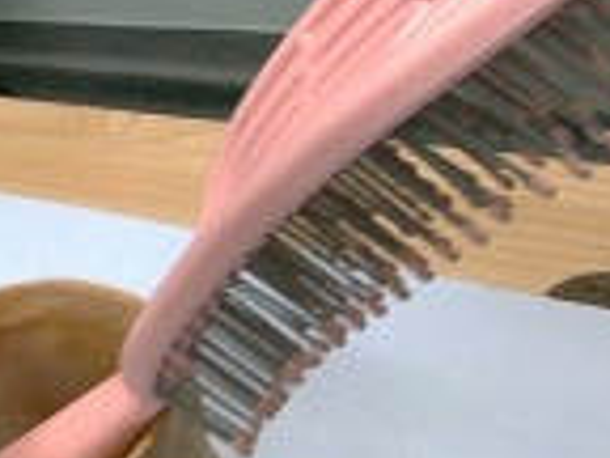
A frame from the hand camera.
viewer distance to the spot at pixel x=112, y=282 = 36 centimeters
depth separation the spot at pixel x=273, y=243 to the spot at pixel x=112, y=48 = 154 centimeters
the spot at pixel x=379, y=282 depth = 15 centimeters
the spot at pixel x=383, y=332 or the spot at pixel x=184, y=19 in front = The spot at pixel x=383, y=332
the spot at pixel x=129, y=44 camera range = 168 centimeters
the spot at pixel x=112, y=282 → the spot at pixel x=273, y=243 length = 22 centimeters
